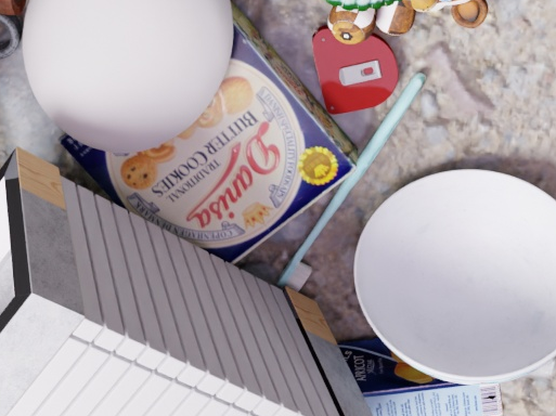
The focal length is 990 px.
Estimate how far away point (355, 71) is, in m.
0.642
